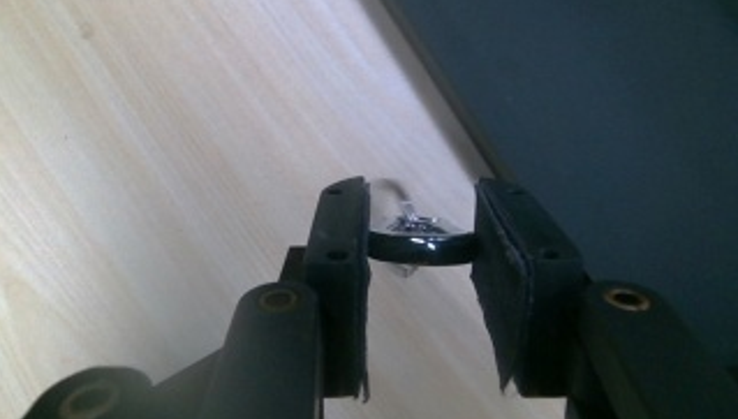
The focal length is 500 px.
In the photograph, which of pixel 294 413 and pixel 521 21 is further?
pixel 521 21

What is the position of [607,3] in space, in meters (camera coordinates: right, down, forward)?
(0.089, -0.077, 0.183)

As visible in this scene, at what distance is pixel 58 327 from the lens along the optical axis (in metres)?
0.193

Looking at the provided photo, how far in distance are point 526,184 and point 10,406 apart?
0.212m

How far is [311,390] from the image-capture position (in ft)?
0.184

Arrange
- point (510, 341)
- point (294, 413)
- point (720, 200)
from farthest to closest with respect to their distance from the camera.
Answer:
point (720, 200) > point (510, 341) > point (294, 413)

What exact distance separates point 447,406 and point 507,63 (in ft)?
0.424

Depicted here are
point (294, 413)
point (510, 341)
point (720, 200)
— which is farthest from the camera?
point (720, 200)

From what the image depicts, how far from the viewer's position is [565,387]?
78 millimetres

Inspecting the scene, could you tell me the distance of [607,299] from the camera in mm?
69

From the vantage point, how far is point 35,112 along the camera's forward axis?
0.192 m

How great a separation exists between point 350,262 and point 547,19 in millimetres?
151

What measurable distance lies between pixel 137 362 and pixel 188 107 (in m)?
0.098

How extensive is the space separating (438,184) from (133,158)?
0.380 feet

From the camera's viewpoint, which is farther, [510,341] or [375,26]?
[375,26]

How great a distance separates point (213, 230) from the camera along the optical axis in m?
0.190

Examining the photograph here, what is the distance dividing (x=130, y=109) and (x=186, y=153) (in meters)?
0.028

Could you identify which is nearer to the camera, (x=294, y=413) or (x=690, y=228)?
(x=294, y=413)

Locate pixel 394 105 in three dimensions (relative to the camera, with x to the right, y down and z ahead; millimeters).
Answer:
(10, -39, 187)

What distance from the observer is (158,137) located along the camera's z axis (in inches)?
7.51

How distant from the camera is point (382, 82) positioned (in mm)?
187

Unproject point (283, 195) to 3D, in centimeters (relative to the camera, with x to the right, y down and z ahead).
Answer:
(-3.2, -0.5, 18.9)

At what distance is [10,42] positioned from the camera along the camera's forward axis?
193 mm
